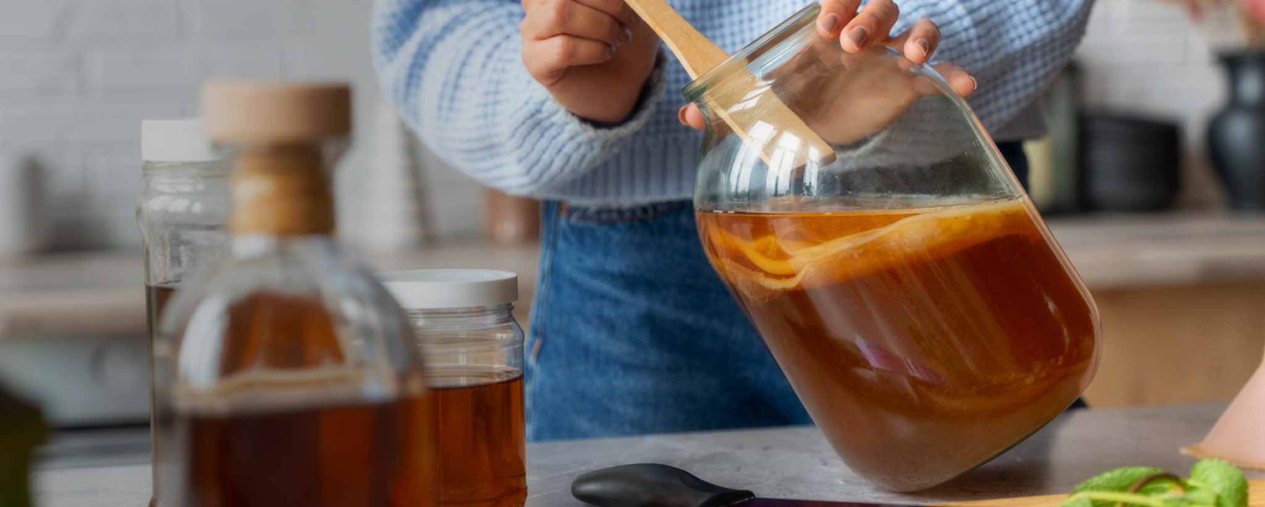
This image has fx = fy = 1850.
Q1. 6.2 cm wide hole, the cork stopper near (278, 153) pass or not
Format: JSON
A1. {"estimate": true}

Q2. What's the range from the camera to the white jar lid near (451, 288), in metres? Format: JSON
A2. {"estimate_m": 0.850}

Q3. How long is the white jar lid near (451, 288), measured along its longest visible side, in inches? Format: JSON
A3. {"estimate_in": 2.5}

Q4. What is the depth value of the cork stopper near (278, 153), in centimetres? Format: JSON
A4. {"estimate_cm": 64.7}

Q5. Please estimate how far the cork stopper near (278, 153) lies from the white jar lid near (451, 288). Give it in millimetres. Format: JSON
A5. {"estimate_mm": 213}

